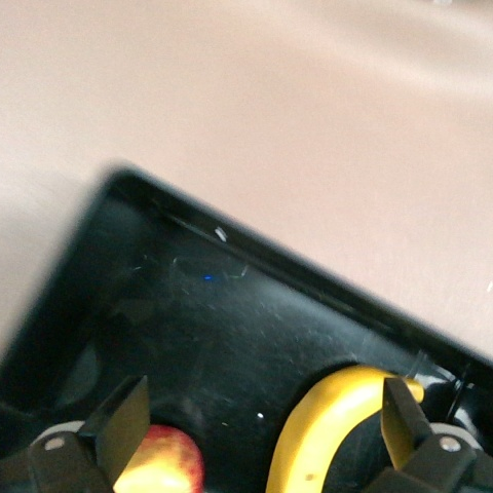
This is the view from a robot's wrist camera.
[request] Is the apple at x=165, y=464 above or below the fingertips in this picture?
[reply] Below.
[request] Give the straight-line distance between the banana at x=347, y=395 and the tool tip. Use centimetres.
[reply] 13.5cm.
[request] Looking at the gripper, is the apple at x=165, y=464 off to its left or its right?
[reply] Left.
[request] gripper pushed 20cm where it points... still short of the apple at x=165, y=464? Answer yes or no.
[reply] No.
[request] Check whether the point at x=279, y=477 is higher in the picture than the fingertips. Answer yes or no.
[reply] No.
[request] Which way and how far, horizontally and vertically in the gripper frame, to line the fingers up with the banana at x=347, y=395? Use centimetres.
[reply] 5.1cm to the right and 5.1cm down.
